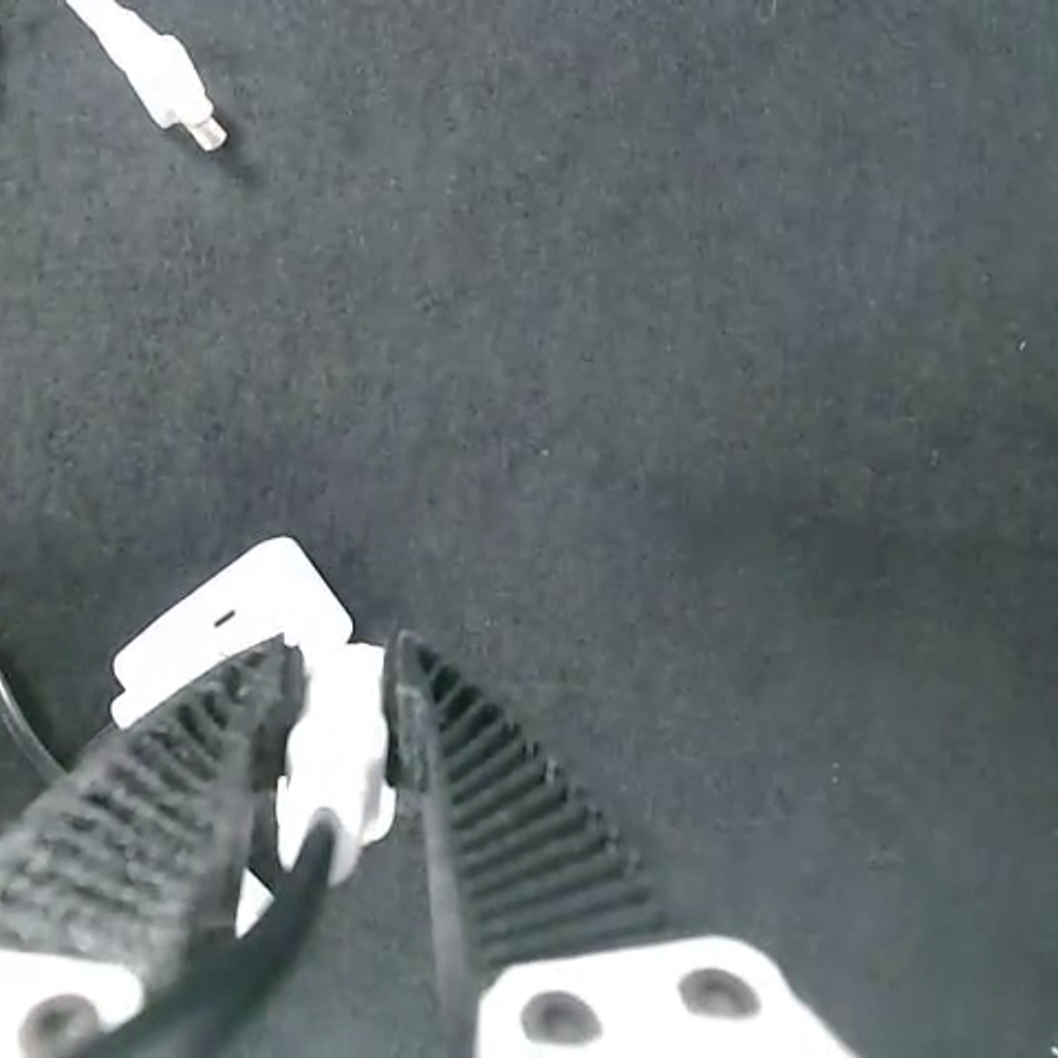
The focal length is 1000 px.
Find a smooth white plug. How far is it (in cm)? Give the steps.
Pixel: (150, 56)
Edges: (131, 82), (182, 44)
Size in the image = √((182 - 131)² + (82 - 44)²) = 64 px
Actual size ≈ 1.5 cm
Depth = focal length · actual size / size in the image = 1000 · 1.5 / 64 = 23.4 cm
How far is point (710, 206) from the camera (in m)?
0.236
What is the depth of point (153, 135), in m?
0.246
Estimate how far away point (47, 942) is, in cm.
8.0
